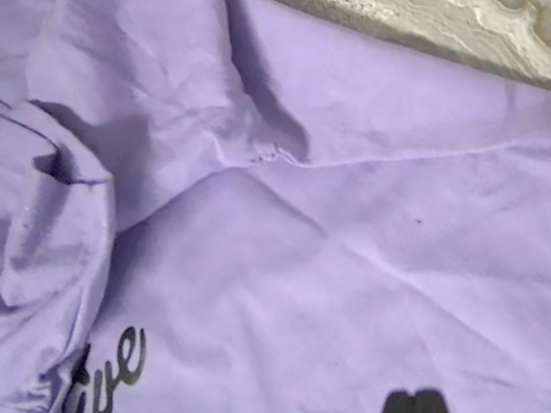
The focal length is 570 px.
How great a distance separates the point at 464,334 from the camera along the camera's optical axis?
198 mm

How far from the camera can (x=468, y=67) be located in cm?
20.5

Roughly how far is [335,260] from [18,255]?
0.149 metres

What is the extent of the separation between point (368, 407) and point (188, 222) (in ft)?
0.337

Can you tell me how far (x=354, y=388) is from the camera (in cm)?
21.6

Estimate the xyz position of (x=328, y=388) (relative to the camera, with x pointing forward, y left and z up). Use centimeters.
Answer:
(22.1, -2.2, -6.0)

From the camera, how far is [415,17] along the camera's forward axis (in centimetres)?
22.0

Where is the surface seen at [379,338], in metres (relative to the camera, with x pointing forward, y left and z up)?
(0.213, -0.039, -0.044)

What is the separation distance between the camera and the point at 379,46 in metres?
0.223

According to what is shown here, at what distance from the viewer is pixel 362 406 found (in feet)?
0.702

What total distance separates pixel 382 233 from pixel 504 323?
0.054 metres

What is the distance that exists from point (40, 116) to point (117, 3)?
62 mm

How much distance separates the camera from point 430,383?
20.2 centimetres

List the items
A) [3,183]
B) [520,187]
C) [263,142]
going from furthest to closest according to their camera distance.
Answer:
1. [3,183]
2. [263,142]
3. [520,187]

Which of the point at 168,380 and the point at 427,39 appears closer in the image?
the point at 427,39

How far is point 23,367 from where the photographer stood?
288 mm

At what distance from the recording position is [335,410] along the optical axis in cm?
21.9

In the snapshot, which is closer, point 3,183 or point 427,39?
point 427,39

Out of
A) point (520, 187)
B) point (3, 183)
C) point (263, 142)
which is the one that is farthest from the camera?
point (3, 183)

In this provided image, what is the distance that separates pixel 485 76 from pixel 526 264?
6.6 centimetres

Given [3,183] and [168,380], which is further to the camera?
[3,183]

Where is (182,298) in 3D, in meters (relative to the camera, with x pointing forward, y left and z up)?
(0.256, 0.034, -0.032)

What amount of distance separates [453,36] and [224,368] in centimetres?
15.0
